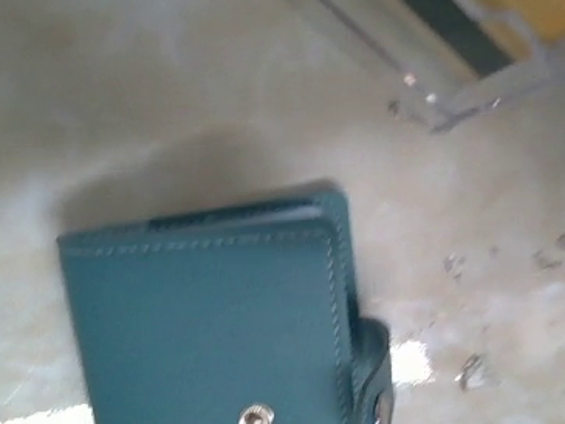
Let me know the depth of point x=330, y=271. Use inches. Maybe 5.9 inches.
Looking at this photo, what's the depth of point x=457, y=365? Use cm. Approximately 20.8 centimeters.
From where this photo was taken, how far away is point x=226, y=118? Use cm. 17.5 centimeters from the camera.
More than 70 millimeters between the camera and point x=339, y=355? yep
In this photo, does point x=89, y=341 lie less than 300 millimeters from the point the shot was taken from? yep
